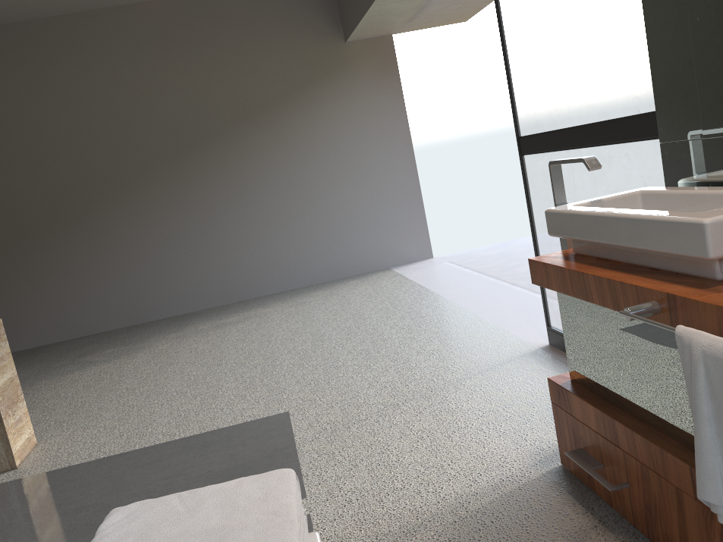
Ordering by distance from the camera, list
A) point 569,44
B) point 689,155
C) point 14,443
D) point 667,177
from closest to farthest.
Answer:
1. point 689,155
2. point 667,177
3. point 14,443
4. point 569,44

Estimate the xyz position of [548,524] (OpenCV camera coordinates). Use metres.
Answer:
(0.53, 0.72, 1.92)

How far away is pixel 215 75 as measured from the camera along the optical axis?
6536 mm

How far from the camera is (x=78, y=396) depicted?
172 inches

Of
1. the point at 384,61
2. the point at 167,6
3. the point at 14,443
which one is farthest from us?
the point at 384,61

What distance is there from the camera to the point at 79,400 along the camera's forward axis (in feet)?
14.0

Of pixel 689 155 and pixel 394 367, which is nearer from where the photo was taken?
pixel 689 155

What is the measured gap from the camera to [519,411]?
274 centimetres

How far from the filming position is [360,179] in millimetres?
6901

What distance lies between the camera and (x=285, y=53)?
21.7ft

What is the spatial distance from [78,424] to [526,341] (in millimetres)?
2530

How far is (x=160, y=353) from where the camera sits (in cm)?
515

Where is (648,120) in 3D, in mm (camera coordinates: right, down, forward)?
(968, -510, 2278)

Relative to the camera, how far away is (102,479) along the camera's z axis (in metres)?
2.90

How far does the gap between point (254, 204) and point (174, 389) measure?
3002 millimetres

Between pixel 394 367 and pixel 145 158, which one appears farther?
pixel 145 158

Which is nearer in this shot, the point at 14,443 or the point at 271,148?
the point at 14,443

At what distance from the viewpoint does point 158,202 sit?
658 centimetres

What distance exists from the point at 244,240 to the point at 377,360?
10.8 feet

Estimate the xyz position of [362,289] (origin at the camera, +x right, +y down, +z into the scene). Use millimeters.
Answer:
(7, 172, 6111)

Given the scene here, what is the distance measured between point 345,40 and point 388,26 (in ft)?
1.74

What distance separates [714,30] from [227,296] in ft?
18.4

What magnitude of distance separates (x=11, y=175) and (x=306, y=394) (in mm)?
4411
